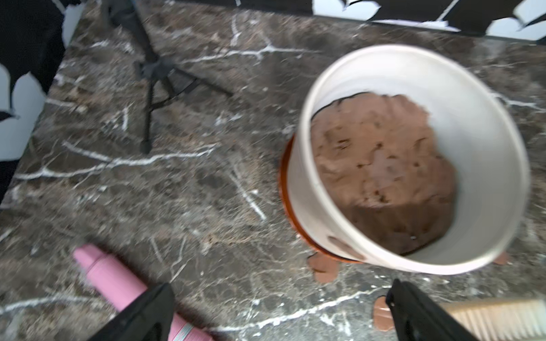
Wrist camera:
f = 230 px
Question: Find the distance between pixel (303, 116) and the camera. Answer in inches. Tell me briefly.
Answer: Pixel (303, 116) has a depth from the camera of 7.5 inches.

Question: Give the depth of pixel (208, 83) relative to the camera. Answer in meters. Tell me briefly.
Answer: The depth of pixel (208, 83) is 0.358 meters.

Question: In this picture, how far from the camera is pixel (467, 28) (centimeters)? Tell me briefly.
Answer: The estimated depth of pixel (467, 28) from the camera is 46.2 centimeters.

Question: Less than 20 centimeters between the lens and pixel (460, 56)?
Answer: No

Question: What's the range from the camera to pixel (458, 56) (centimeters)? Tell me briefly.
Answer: Pixel (458, 56) has a depth from the camera of 44.4 centimeters.

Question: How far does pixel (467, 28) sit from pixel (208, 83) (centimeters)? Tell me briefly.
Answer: A string stretched from pixel (208, 83) to pixel (467, 28) would measure 55.0 centimeters.

